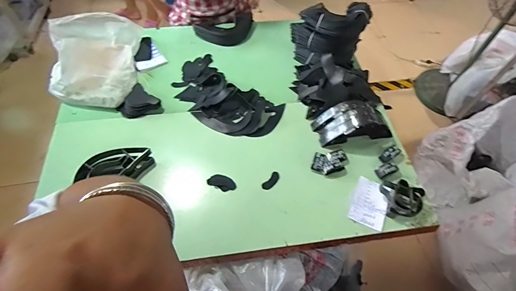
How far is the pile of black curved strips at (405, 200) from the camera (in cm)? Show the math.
Opposite edges: (380, 192), (424, 192)
Physical size: about 13.6 cm
Size in pixels = 424 - 380 = 44 px
Focal length: about 290 px
Depth = focal length * physical size / size in pixels = 290 * 13.6 / 44 = 89.6 cm
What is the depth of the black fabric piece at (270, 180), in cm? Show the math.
Opposite edges: (278, 172), (263, 189)
Physical size: about 7.2 cm
Size in pixels = sqrt((278 - 263)^2 + (189 - 172)^2) = 23 px
Depth = focal length * physical size / size in pixels = 290 * 7.2 / 23 = 90.8 cm
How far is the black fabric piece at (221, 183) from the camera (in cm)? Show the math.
Opposite edges: (209, 177), (235, 189)
Physical size: about 8.9 cm
Size in pixels = sqrt((235 - 209)^2 + (189 - 177)^2) = 29 px
Depth = focal length * physical size / size in pixels = 290 * 8.9 / 29 = 89.0 cm
